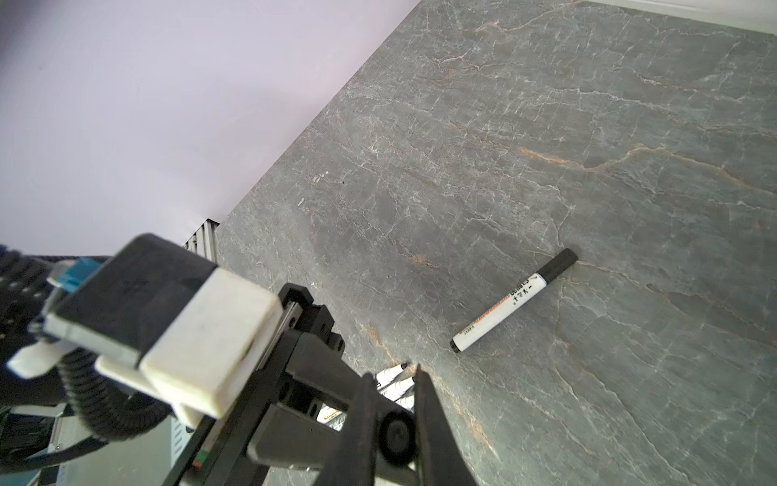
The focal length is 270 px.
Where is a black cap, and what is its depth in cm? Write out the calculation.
Location: (565, 258)
Edge pixels: (542, 277), (574, 252)
Span in pixels = √((574 - 542)² + (277 - 252)²) = 41 px
Actual span ≈ 3.4 cm
Distance from the camera = focal length · actual span / span in pixels = 270 · 3.4 / 41 = 22.4 cm
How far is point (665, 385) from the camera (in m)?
0.193
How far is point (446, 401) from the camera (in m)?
0.259
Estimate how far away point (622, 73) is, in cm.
28.9
